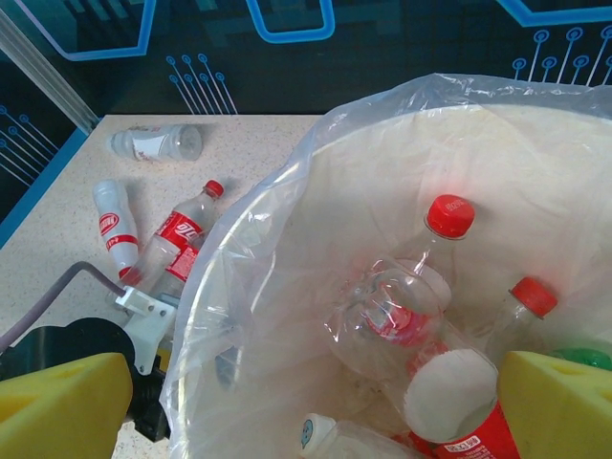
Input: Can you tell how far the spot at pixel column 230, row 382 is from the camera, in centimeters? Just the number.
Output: 18.5
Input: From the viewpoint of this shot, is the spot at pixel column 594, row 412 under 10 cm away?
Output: yes
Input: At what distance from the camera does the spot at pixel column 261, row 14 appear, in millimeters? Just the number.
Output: 574
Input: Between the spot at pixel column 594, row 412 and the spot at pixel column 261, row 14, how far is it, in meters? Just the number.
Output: 0.641
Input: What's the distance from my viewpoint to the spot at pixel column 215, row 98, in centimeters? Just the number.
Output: 75.1
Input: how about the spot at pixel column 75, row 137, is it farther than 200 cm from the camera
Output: no
